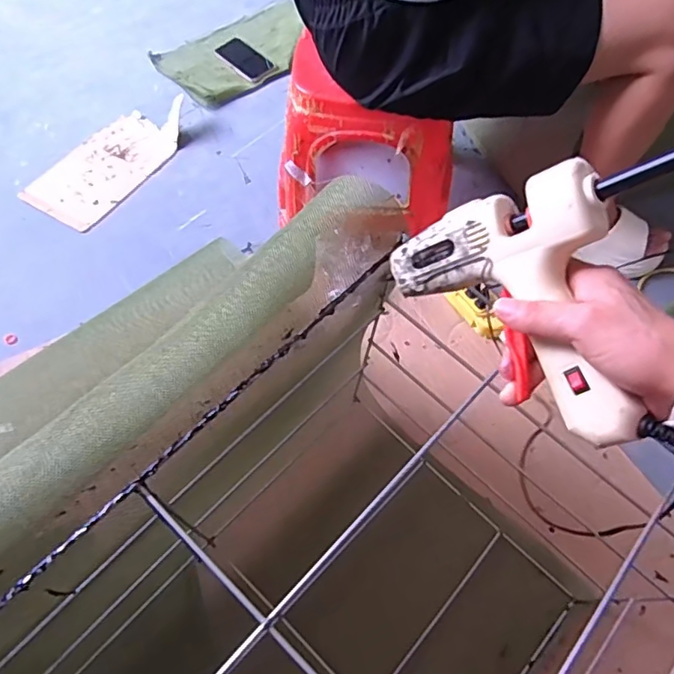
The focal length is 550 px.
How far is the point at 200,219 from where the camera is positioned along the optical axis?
42.80 inches

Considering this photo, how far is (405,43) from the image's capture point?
704mm

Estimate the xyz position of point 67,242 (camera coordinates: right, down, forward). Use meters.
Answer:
(-0.514, -0.180, 1.049)

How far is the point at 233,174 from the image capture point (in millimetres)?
1138

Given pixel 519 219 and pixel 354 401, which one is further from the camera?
pixel 354 401

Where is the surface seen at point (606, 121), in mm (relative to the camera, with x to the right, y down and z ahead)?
(380, -303, 776)

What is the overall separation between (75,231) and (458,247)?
916mm

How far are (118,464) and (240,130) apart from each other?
3.446 feet

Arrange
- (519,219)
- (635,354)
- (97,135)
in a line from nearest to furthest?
(635,354) → (519,219) → (97,135)

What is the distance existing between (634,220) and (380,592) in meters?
0.76

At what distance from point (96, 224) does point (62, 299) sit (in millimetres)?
175

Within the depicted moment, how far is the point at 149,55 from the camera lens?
1.36 meters

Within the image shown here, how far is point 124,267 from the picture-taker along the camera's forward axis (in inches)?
40.45

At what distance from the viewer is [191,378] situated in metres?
0.40

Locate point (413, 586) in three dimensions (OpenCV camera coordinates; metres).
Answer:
(0.124, 0.407, 0.899)

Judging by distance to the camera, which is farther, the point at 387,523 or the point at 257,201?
the point at 257,201

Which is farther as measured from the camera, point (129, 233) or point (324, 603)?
point (129, 233)

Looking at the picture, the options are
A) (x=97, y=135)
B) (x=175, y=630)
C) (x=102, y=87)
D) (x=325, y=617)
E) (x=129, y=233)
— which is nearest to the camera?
(x=175, y=630)

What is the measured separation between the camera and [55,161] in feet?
3.81

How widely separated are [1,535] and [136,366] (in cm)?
13.8

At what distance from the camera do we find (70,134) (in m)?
1.21

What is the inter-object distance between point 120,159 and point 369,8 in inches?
26.72

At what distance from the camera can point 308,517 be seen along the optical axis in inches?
30.79
